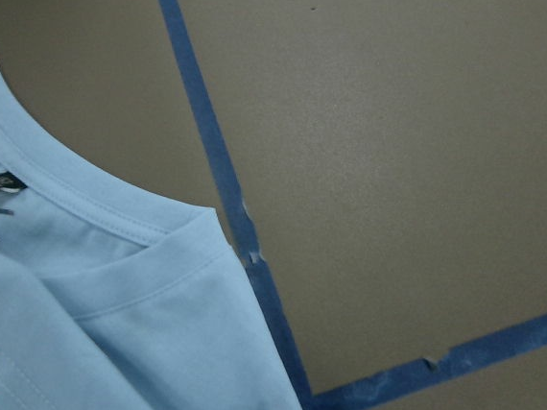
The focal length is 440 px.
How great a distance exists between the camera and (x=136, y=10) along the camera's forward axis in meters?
0.248

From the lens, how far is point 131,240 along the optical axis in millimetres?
186

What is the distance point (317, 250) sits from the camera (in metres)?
0.184

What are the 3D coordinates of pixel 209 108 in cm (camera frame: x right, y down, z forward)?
(-3.1, -4.7, 21.7)

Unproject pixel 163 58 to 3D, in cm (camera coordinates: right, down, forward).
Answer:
(-5.8, -7.7, 23.2)

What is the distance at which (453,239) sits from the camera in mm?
183

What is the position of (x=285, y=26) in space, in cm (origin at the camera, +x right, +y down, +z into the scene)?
(0.6, -9.6, 23.8)

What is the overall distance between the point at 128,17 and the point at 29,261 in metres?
0.143

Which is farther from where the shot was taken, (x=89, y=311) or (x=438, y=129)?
(x=438, y=129)

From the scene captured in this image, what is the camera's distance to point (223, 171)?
20.2cm

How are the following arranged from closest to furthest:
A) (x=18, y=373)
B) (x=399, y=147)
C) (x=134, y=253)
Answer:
(x=18, y=373), (x=134, y=253), (x=399, y=147)

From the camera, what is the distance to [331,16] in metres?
0.239

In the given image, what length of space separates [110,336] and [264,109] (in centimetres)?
12.2

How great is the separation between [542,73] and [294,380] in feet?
0.613

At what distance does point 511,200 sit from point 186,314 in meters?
0.142

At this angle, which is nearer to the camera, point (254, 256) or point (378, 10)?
point (254, 256)

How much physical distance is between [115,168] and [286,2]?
0.131 m

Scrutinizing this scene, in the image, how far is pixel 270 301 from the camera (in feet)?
0.577

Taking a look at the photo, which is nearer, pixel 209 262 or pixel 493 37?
pixel 209 262

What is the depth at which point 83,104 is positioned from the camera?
221 mm

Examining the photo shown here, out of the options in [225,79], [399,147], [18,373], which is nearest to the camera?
[18,373]

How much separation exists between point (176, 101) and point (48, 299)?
109 mm

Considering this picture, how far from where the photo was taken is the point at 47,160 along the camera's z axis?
0.205 metres
